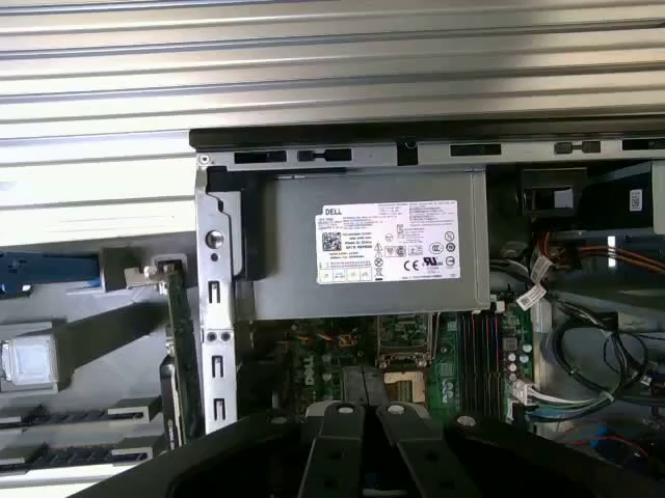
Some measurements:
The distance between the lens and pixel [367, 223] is 22 cm.
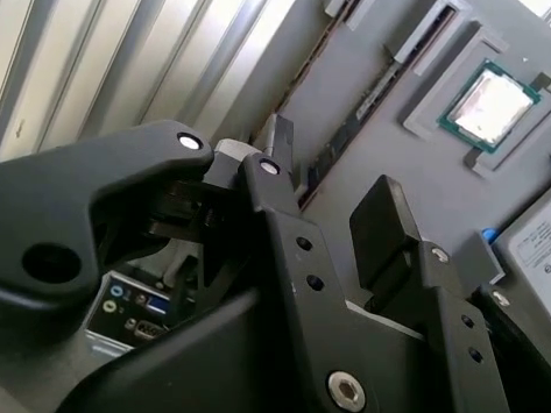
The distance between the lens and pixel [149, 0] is 21 cm.
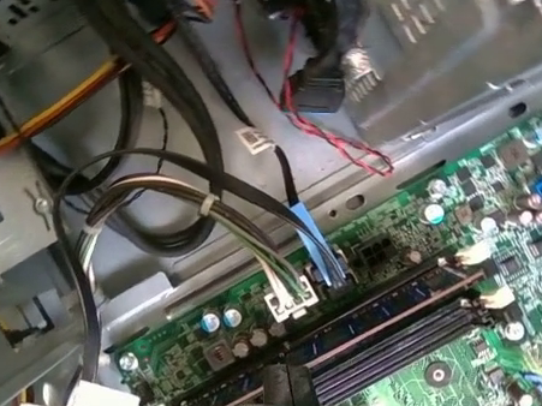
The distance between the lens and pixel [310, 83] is 17 cm.
